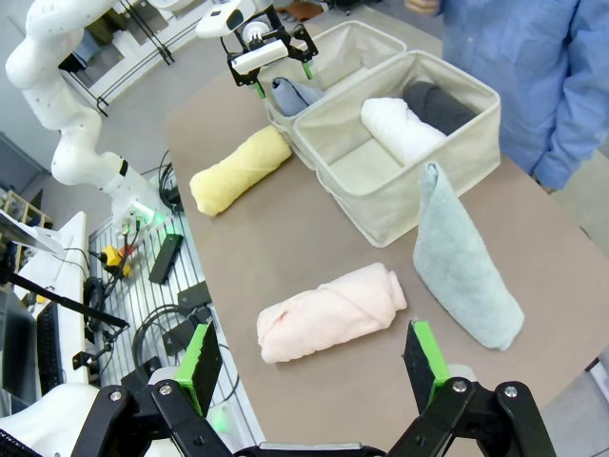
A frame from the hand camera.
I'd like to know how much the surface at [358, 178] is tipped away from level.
1 degree
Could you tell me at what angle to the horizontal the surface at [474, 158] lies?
88 degrees
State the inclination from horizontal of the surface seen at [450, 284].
72 degrees
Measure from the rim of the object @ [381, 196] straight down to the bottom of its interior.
13.8 centimetres
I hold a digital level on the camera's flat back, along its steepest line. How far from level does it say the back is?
37 degrees
